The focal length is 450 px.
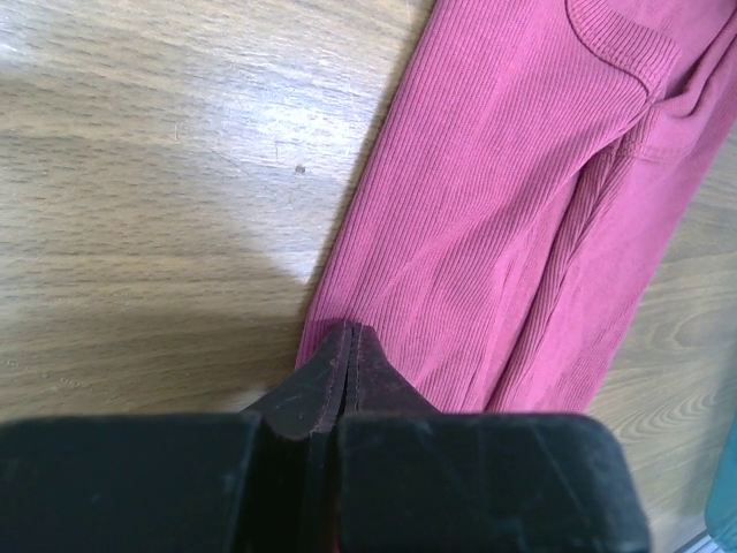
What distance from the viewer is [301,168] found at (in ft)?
0.424

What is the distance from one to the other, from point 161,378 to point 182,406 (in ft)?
0.038

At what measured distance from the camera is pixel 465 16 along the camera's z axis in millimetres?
138

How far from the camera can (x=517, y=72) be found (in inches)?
6.17

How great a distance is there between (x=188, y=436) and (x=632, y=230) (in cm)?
23.9

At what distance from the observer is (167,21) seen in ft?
0.333

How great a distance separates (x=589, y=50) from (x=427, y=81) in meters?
0.076

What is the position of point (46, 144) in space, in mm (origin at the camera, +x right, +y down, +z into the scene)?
(-71, -30, 97)

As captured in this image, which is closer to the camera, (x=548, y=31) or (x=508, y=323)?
(x=548, y=31)

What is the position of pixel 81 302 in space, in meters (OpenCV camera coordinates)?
(-0.071, 0.005, 0.109)

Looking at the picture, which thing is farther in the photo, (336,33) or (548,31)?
(548,31)

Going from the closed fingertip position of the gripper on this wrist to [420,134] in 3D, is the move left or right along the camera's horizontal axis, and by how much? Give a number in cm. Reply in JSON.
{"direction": "right", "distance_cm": 2.1}

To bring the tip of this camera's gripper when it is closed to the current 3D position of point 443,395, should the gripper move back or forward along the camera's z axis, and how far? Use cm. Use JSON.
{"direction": "forward", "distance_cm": 3.2}

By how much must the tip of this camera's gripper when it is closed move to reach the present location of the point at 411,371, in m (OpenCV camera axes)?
(0.021, 0.017, 0.021)

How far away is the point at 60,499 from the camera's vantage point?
30 millimetres

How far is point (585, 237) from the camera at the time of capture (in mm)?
192

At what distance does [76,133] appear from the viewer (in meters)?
0.099

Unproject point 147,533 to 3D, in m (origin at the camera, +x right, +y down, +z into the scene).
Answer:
(-0.015, 0.016, 0.029)

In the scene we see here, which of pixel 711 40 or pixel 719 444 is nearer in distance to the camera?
pixel 711 40

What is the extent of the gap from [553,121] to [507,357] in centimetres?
10.1

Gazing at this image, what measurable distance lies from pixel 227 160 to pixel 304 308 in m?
0.050

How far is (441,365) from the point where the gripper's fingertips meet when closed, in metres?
0.047

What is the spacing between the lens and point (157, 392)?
0.126 m

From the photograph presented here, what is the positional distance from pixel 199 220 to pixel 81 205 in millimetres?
27

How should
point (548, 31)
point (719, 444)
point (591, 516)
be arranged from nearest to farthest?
1. point (591, 516)
2. point (548, 31)
3. point (719, 444)

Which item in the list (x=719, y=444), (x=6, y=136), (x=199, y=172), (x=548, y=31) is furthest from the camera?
(x=719, y=444)

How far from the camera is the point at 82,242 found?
10.6 cm
